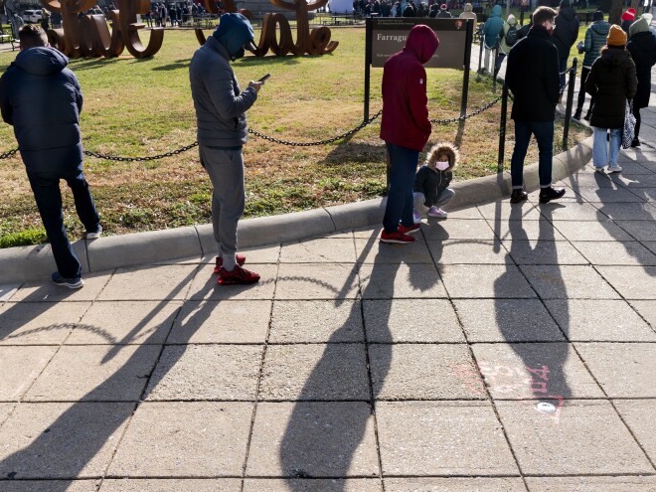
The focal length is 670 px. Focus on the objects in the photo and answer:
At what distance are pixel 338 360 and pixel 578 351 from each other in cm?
151

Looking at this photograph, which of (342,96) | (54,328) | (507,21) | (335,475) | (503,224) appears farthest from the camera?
(507,21)

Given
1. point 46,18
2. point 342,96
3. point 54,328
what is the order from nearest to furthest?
point 54,328 < point 342,96 < point 46,18

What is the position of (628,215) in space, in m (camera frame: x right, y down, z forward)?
(3.04, -0.31, 6.94)

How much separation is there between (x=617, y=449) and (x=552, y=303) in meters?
1.70

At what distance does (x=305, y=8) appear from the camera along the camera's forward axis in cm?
2150

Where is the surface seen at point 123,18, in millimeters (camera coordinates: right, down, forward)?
(-6515, -7259, 21288)

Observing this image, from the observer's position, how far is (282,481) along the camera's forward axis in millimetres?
3125

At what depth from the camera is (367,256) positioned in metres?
5.85

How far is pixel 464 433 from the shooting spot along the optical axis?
3479mm

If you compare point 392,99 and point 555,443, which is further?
point 392,99

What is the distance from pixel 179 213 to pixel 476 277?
2982 millimetres

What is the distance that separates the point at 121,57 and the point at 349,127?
14027 mm

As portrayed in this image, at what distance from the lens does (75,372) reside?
4.04 meters

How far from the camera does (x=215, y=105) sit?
4673 millimetres

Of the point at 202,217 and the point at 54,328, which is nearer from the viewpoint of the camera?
the point at 54,328

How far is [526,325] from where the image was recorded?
4.61m

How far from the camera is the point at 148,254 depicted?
226 inches

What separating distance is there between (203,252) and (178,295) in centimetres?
89

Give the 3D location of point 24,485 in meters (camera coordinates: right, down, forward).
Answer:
(-1.41, 1.11, 3.08)

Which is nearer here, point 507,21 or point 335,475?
point 335,475

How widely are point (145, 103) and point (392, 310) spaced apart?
959 cm

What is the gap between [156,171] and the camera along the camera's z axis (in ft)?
26.7
